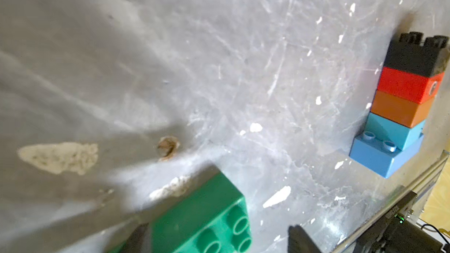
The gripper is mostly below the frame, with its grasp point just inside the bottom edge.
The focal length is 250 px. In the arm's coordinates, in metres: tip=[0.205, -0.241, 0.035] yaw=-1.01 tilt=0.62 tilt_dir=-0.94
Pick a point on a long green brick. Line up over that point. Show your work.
Long green brick: at (196, 241)
Where the gripper would land: (195, 212)
Gap right in the picture: about -0.003 m
Gap up in the picture: about -0.010 m
Picture right, in the arm's axes = (cos(yaw), sin(yaw)) = (cos(-1.01), sin(-1.01)) = (0.532, -0.847)
Picture up, in the arm's axes = (-sin(yaw), cos(yaw)) = (0.847, 0.532)
Move = gap right * picture right + gap up * picture up = -0.003 * (0.532, -0.847) + (-0.010) * (0.847, 0.532) = (-0.010, -0.003) m
Goal = tip + move = (0.205, -0.241) + (-0.010, -0.003) = (0.195, -0.244) m
Distance to move = sqrt((-0.010)^2 + (-0.003)^2) = 0.010 m
Lined up already (within 0.02 m)? 0.010 < 0.02, so yes
